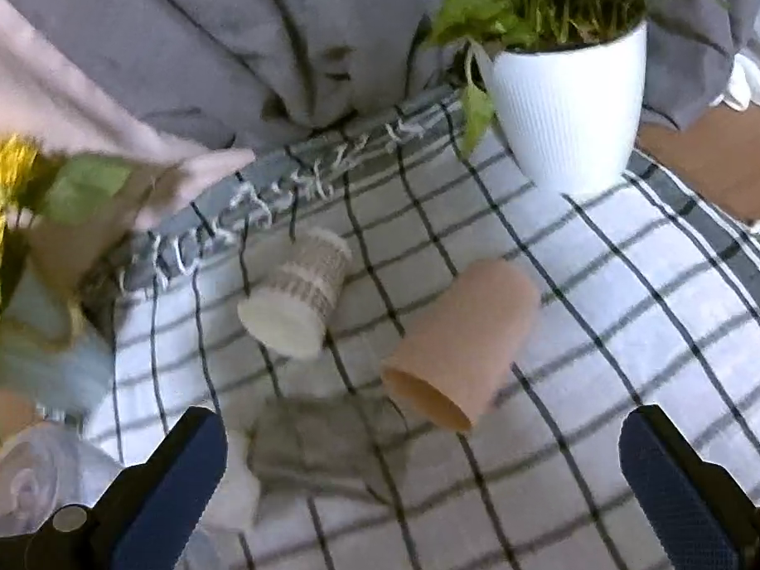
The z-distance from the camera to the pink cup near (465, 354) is 30 cm.
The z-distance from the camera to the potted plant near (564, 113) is 35 cm.
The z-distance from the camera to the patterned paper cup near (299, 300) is 37 cm.
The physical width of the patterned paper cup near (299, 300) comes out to 6 cm.
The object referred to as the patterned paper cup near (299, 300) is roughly 11 cm long.
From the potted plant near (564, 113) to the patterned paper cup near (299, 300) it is 24 cm.
